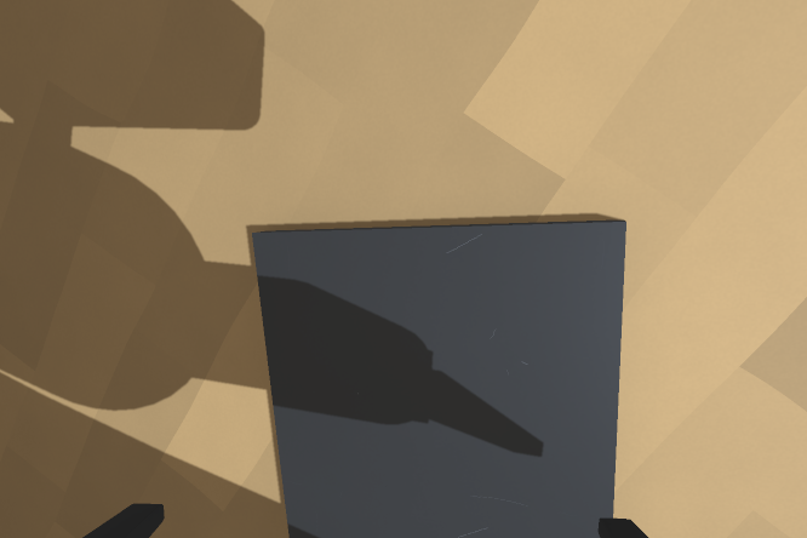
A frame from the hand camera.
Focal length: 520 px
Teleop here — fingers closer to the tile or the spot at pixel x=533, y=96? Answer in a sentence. Weighing the tile against the spot at pixel x=533, y=96, the one closer to the hand is the tile.
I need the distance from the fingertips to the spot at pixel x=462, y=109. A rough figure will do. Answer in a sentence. The distance from the fingertips to the spot at pixel x=462, y=109 is 4 inches.
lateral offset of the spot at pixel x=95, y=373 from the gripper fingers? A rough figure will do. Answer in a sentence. The TCP must translate sideways to align with the spot at pixel x=95, y=373, by 4 inches to the left.
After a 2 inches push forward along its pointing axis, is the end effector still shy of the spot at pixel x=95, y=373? yep
